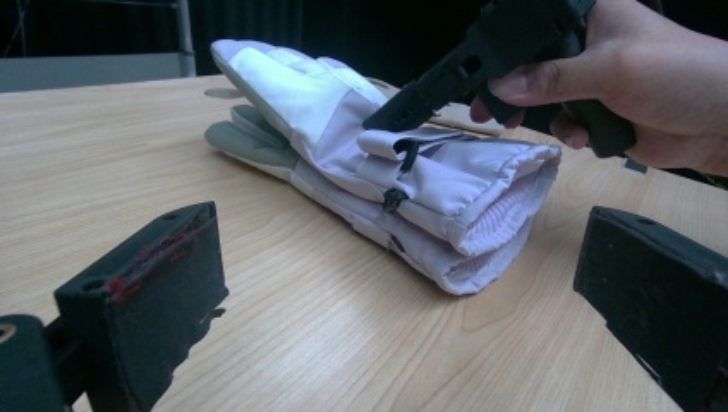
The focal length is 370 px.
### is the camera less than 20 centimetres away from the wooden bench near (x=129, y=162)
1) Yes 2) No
2)

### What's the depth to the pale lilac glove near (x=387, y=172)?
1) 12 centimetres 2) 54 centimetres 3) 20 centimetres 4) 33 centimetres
3)

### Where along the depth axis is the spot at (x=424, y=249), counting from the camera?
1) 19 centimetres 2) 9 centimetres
1)

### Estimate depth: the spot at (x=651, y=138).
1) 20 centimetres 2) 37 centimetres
1)

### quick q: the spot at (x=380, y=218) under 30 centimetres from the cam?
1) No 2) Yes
2)

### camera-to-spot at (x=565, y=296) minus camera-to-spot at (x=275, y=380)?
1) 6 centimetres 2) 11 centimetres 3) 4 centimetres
1)

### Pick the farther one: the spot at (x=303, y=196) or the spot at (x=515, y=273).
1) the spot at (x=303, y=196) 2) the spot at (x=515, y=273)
1)

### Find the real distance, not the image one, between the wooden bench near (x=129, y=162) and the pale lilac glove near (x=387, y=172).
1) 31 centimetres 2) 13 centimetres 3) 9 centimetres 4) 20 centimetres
4)

